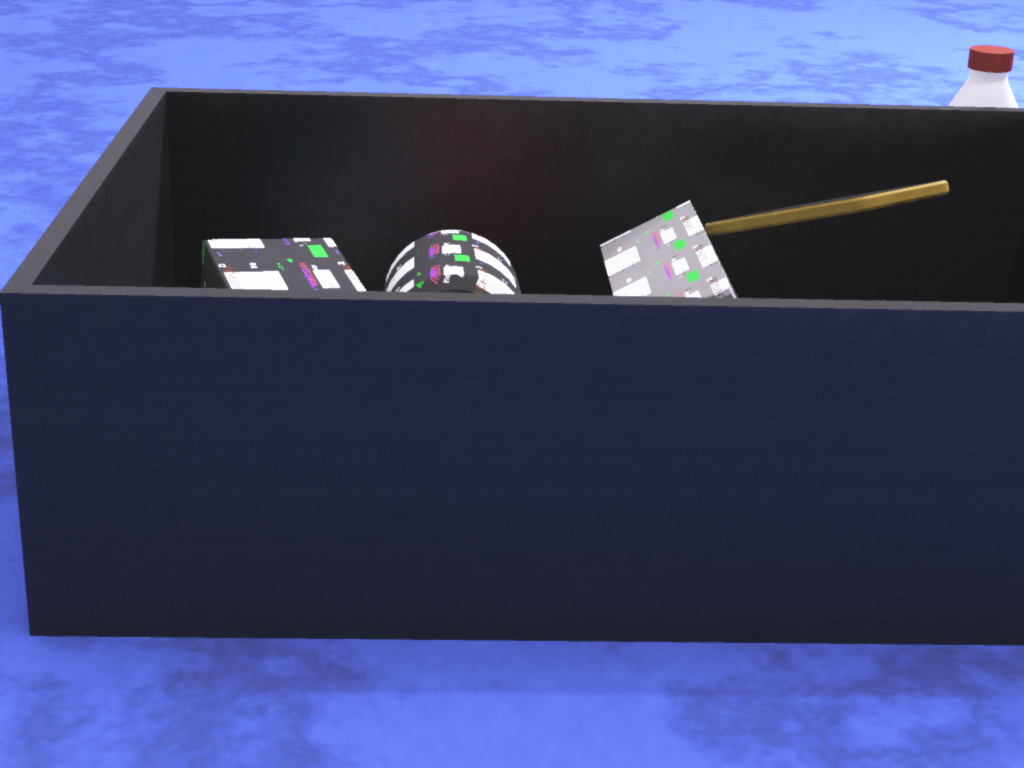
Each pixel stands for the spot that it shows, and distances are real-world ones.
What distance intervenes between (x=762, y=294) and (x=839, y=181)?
9.2cm

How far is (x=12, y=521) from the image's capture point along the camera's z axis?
89.2cm

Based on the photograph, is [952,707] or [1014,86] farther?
[1014,86]

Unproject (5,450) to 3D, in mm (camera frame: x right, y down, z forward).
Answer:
(-293, 38, 973)

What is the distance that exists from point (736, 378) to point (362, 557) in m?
0.190

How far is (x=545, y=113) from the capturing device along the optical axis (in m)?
1.095

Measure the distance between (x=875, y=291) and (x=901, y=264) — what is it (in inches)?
0.99

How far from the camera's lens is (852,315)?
2.425 ft

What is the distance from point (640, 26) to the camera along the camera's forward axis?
7.441ft

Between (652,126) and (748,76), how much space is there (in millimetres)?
932

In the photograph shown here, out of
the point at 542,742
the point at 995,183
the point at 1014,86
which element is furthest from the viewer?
the point at 1014,86

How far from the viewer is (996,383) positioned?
754 mm

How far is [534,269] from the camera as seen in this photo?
44.72 inches

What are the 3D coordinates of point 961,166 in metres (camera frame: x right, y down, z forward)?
(0.299, -0.145, 1.119)

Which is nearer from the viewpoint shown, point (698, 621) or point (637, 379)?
point (637, 379)

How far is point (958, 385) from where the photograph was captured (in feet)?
2.473

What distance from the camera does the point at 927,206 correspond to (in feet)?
3.702
